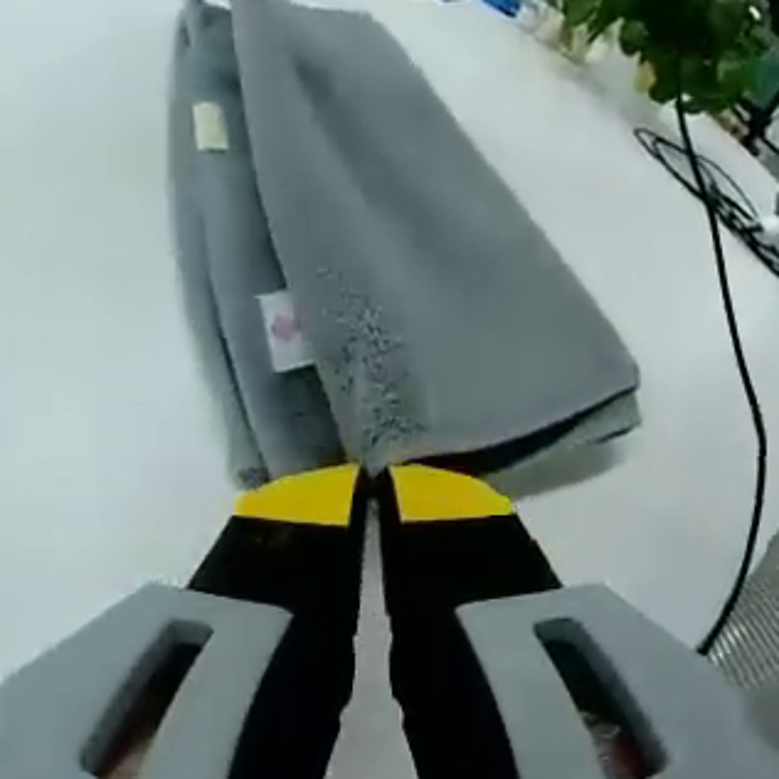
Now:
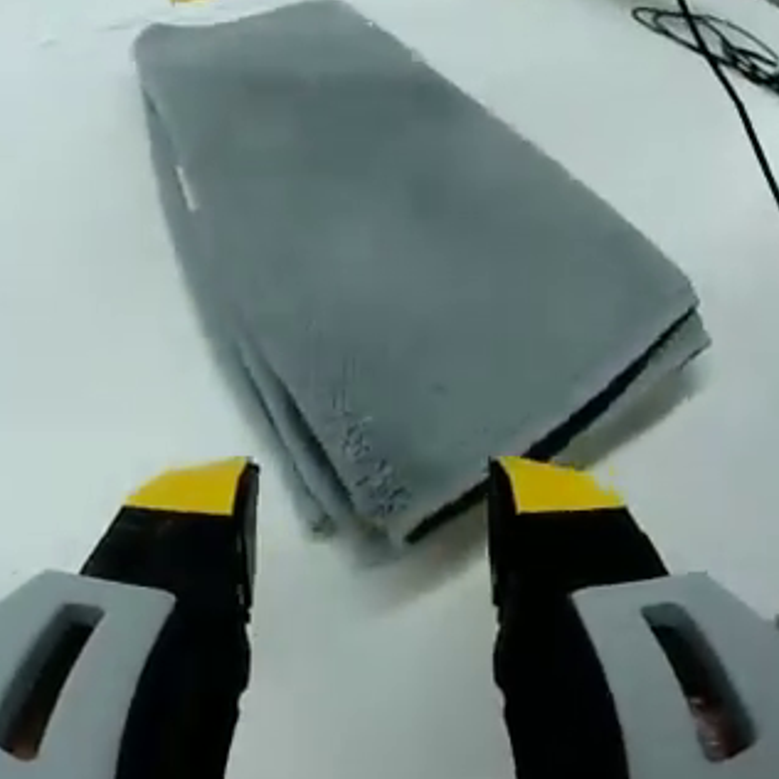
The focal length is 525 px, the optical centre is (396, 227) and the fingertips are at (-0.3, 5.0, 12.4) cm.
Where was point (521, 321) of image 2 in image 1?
[482, 346]
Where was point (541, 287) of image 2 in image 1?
[507, 322]
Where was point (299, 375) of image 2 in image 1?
[292, 323]
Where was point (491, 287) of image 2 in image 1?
[464, 308]
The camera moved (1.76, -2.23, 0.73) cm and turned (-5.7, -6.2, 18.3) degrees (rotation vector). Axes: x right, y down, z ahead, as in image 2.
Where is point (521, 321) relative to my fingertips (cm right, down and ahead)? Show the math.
In image 1: (482, 346)
Lens distortion: small
Without the rotation = (482, 346) rotated by (5.7, 6.2, -18.3) degrees = (565, 253)
Parallax in y = 253 - 321 = -68 px
Pixels from centre = 253 - 227 = 26 px
Depth = (focal length × move down - pixels from centre × move ahead) / parallax = (525 × (-2.23) - 26 × 0.73) / (-68) = (-1170.75 - 18.98) / (-68) = -1189.73 / (-68) = 17.5 cm
Right of the camera = (x - centre x) × depth / focal length = (521 - 396) × 17.5 / 525 = 4.2 cm
Down from the camera = (y - centre y) × depth / focal length = (321 - 227) × 17.5 / 525 = 3.1 cm
Offset = (right, down, depth) - fingertips = (4.2, 3.1, 17.5) - (-0.3, 5.0, 12.4) = (4.5, -1.9, 5.1) cm
Between the fingers? no
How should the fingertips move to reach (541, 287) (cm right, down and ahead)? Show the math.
In image 1: (507, 322)
Lens distortion: small
Without the rotation = (507, 322) rotated by (5.7, 6.2, -18.3) degrees = (582, 222)
Parallax in y = 222 - 287 = -65 px
Pixels from centre = 222 - 227 = -5 px
Depth = (focal length × move down - pixels from centre × move ahead) / parallax = (525 × (-2.23) - (-5) × 0.73) / (-65) = (-1170.75 - (-3.65)) / (-65) = -1167.1 / (-65) = 18.0 cm
Right of the camera = (x - centre x) × depth / focal length = (541 - 396) × 18.0 / 525 = 5.0 cm
Down from the camera = (y - centre y) × depth / focal length = (287 - 227) × 18.0 / 525 = 2.1 cm
Offset = (right, down, depth) - fingertips = (5.0, 2.1, 18.0) - (-0.3, 5.0, 12.4) = (5.3, -2.9, 5.6) cm
Between the fingers? no
